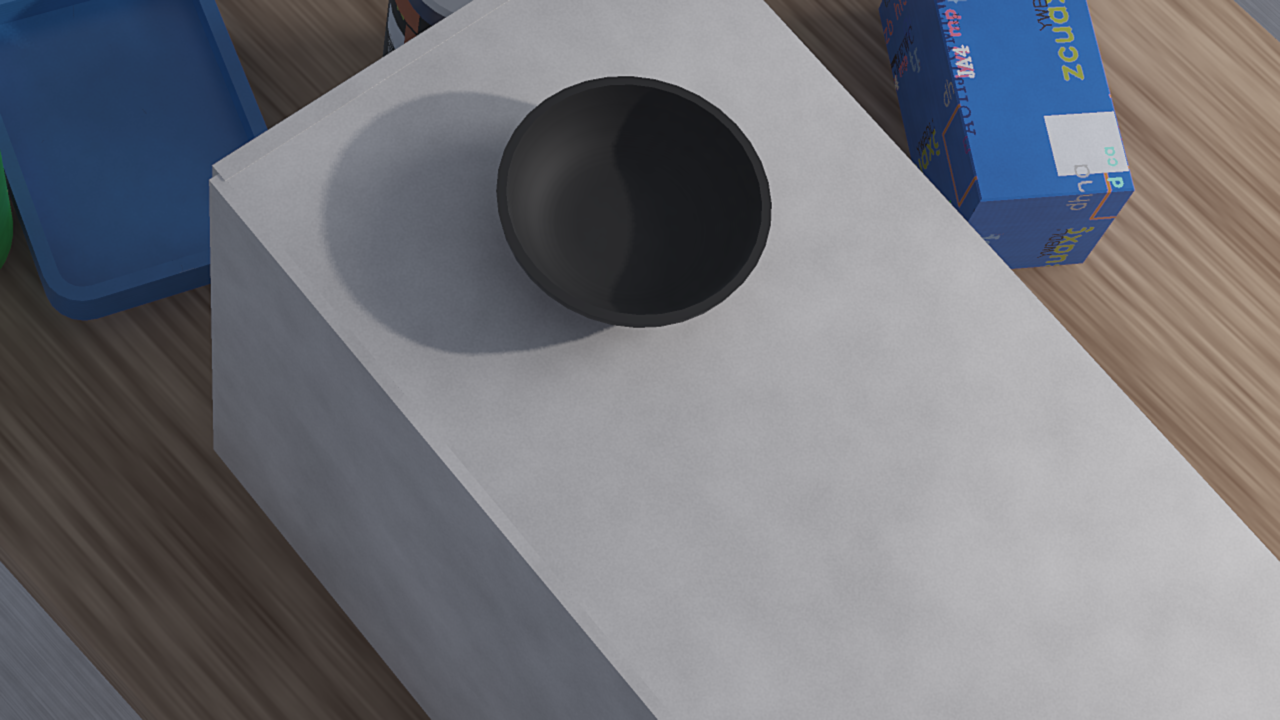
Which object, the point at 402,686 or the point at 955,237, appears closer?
the point at 955,237

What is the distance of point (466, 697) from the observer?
0.857 m

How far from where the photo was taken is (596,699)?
737 mm

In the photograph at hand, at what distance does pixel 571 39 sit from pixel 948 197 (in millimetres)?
260

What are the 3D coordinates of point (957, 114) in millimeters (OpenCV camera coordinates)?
(124, -96, 979)

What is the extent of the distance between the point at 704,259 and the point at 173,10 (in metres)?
0.352

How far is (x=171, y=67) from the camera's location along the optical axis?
1.004 metres

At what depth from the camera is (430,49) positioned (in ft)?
2.544

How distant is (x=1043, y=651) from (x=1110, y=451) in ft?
0.225

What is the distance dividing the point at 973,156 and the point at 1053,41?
65mm

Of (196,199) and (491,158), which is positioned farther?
(196,199)

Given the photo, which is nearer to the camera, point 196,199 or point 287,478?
point 287,478

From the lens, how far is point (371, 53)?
1.024 m

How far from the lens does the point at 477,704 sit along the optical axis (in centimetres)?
85.0

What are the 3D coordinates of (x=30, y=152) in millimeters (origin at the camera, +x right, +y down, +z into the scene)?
(-239, -81, 980)

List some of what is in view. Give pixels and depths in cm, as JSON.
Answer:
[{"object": "box", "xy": [1011, 120], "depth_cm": 97.7}]

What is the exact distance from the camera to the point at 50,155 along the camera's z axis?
0.981 m

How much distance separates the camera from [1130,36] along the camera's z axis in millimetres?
1083
